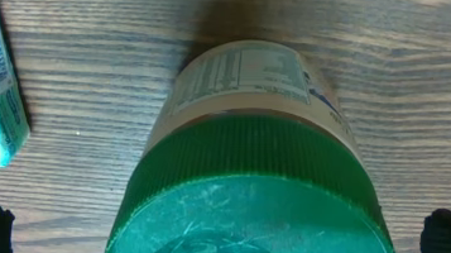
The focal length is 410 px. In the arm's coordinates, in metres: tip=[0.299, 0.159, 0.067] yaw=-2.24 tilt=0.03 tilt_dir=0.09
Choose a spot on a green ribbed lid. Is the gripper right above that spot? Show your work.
Green ribbed lid: at (249, 227)
Going straight down, the gripper lands at: (226, 228)
Error right in the picture ≈ 0.004 m
Error up in the picture ≈ 0.012 m
Picture right, in the arm's axes = (cos(yaw), sin(yaw)) = (cos(-2.24), sin(-2.24)) = (-0.620, -0.784)
Picture up, in the arm's axes = (-sin(yaw), cos(yaw)) = (0.784, -0.620)
Move = error right × picture right + error up × picture up = 0.004 × (-0.620, -0.784) + 0.012 × (0.784, -0.620) = (0.007, -0.011) m
New position = tip + move = (0.299, 0.159) + (0.007, -0.011) = (0.306, 0.148) m
Distance to move = √(0.007² + (-0.011)²) = 0.013 m
Lined up (within 0.02 m)? 0.013 < 0.02, so yes
